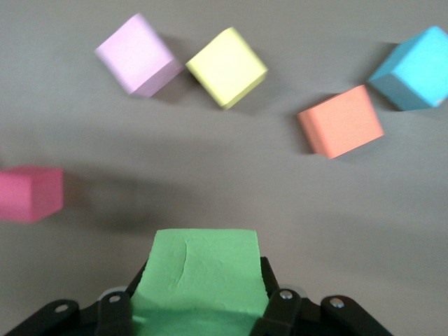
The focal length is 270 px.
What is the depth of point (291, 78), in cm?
34.8
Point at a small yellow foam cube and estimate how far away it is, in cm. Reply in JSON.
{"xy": [227, 68], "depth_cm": 29.5}
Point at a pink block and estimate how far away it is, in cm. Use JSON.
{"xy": [134, 54], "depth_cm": 29.8}
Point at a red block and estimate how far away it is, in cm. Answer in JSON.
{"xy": [341, 124], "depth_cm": 29.3}
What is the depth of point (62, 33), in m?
0.358
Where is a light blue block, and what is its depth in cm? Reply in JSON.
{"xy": [413, 76], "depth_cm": 28.6}
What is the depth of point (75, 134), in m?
0.377
